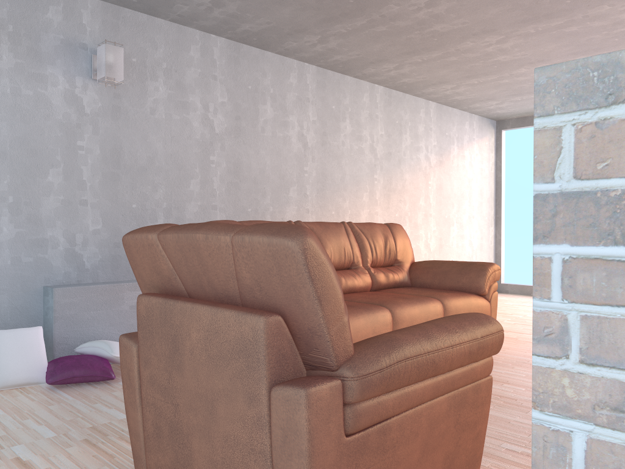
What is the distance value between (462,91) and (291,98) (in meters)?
2.26

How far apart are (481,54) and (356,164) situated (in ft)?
5.22

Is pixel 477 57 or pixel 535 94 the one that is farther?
pixel 477 57

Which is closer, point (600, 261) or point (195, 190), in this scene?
point (600, 261)

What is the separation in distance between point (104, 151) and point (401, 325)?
2327 mm

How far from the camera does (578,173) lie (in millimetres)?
487

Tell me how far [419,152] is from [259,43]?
103 inches

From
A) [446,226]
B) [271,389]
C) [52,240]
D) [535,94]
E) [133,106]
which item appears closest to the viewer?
[535,94]

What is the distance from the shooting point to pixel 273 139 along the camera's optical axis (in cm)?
482

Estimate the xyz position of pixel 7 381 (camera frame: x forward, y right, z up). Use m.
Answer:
(3.01, -1.69, -0.82)

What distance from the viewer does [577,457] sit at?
19.2 inches

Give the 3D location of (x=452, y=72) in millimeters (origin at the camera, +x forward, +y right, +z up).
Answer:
(5387, 1394, 1613)

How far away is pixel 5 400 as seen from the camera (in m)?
2.84

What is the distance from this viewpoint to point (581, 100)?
0.48 meters

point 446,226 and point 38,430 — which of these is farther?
point 446,226

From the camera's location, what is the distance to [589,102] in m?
0.48

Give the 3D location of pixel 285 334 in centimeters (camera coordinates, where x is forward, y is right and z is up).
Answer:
(131, -7, -24)

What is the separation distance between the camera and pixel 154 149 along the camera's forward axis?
4.01 m

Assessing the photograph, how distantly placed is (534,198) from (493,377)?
3.09 metres

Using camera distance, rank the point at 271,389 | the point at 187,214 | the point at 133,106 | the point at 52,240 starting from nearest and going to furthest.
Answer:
the point at 271,389 < the point at 52,240 < the point at 133,106 < the point at 187,214

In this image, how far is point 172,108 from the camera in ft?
13.5

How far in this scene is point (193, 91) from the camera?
13.9ft

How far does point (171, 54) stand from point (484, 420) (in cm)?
345
